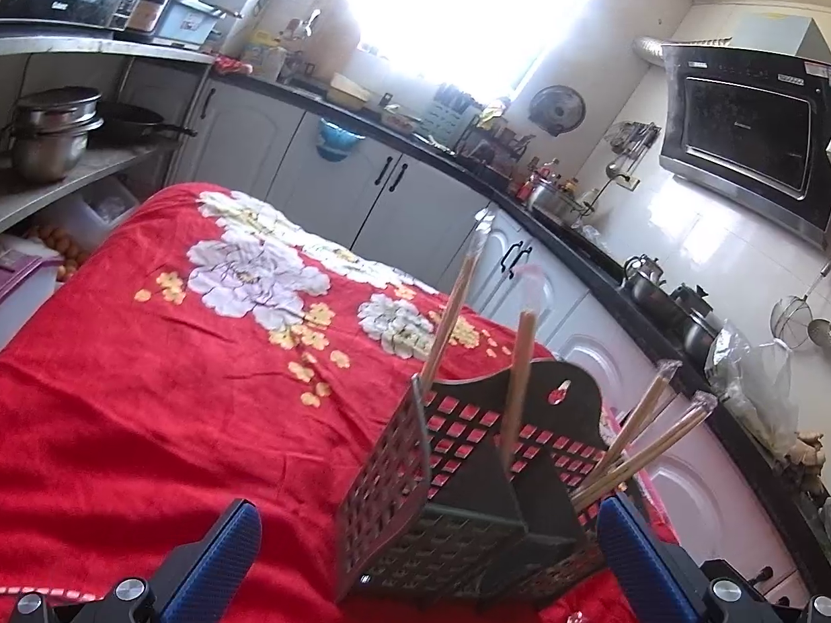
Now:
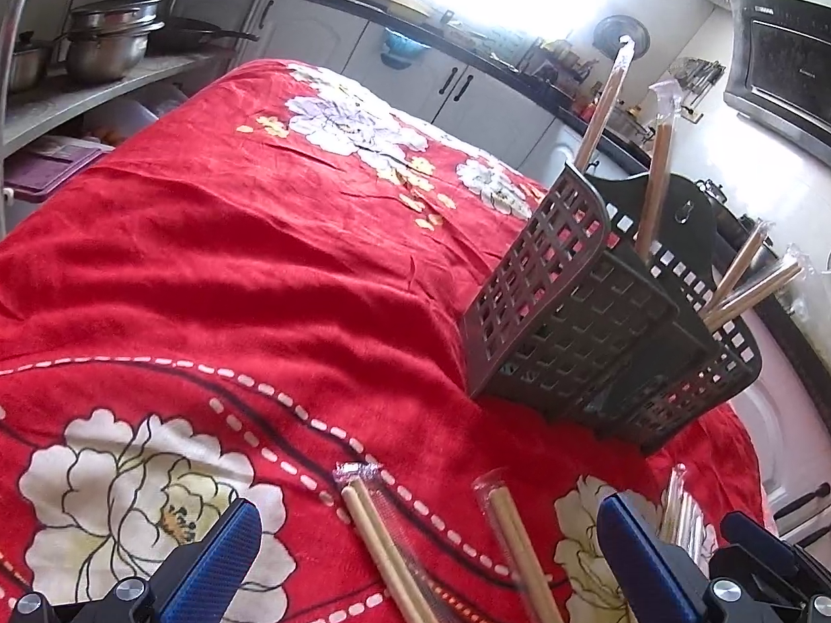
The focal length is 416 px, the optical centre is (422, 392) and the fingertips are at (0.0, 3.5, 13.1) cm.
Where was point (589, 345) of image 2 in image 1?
[441, 559]
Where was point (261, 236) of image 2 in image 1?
[143, 454]
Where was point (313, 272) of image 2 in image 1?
[188, 494]
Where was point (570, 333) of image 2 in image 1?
[416, 556]
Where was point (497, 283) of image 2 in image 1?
[358, 491]
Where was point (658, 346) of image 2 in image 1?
[516, 550]
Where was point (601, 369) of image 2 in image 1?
[461, 571]
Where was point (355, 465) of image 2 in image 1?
out of view
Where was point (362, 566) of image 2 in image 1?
out of view
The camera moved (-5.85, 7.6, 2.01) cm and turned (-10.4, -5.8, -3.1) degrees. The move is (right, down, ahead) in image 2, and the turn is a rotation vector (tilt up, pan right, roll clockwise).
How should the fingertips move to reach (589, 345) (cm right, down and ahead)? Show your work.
Same point in image 1: (441, 559)
Lens distortion: too large to triangulate
Depth ≈ 20.3 cm
Right of the camera ≈ 8.7 cm
Down from the camera ≈ -2.5 cm
From the fingertips = (right, down, depth) - fingertips = (8.7, -2.5, 20.3) - (0.0, 3.5, 13.1) = (8.7, -6.0, 7.2) cm
Between the fingers? no
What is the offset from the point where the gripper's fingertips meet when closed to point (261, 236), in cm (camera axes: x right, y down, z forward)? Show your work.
Same point in image 1: (143, 454)
Lens distortion: too large to triangulate
Depth ≈ 20.7 cm
Right of the camera ≈ -9.0 cm
Down from the camera ≈ -8.7 cm
From the fingertips = (right, down, depth) - fingertips = (-9.0, -8.7, 20.7) - (0.0, 3.5, 13.1) = (-9.0, -12.2, 7.6) cm
Between the fingers? no
